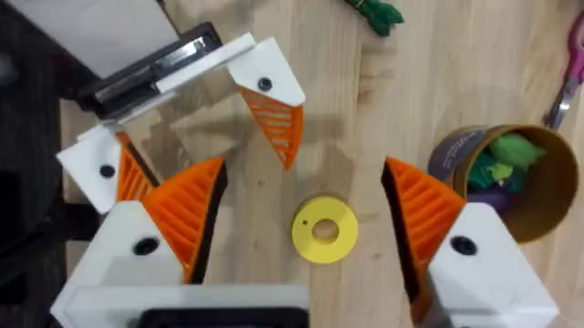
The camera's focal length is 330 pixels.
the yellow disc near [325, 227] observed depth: 450 mm.
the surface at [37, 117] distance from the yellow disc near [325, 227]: 1192 mm.
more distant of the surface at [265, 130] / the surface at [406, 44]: The surface at [406, 44].
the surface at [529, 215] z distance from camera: 418 mm.
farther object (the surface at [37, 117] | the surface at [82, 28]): The surface at [37, 117].
